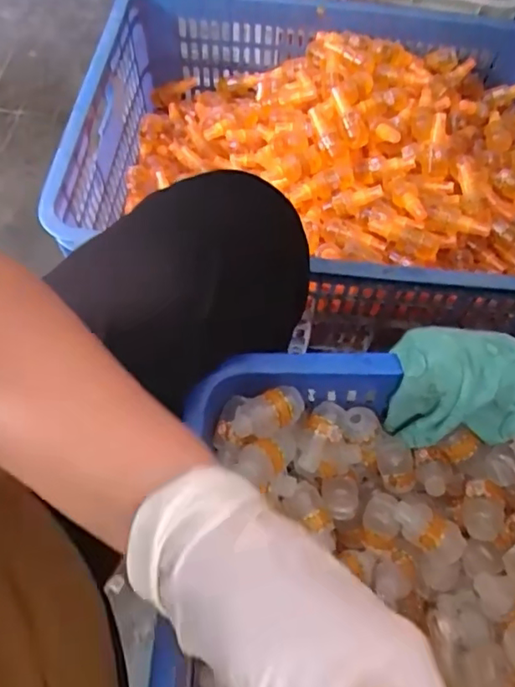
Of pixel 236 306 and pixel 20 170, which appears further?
pixel 20 170

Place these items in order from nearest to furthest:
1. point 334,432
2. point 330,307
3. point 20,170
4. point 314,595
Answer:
point 314,595, point 334,432, point 330,307, point 20,170

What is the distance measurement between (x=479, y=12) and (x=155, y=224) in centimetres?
60.2

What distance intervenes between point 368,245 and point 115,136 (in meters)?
0.39

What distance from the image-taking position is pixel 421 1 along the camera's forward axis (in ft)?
2.56

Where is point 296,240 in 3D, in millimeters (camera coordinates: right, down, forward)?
(36, -97, 544)

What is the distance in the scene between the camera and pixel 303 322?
0.70 m

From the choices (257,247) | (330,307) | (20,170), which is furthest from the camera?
(20,170)

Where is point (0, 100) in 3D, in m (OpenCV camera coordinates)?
(-0.479, -0.452, 1.060)

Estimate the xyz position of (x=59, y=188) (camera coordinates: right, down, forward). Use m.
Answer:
(-0.216, -0.170, 0.630)

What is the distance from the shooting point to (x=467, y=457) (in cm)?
49.7

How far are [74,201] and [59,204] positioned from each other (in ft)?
0.11

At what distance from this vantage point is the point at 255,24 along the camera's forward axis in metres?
0.79

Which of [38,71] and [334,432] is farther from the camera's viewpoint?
[38,71]

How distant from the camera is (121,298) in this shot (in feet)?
1.93

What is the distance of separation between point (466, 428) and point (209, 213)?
280 mm

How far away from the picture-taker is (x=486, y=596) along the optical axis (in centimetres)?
46.0

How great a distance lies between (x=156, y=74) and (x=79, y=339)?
743mm

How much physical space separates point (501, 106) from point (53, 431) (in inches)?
30.94

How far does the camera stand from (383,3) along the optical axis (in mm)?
788

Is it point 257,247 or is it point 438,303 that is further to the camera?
point 438,303

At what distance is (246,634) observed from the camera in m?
0.19

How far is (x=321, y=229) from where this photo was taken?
2.195ft
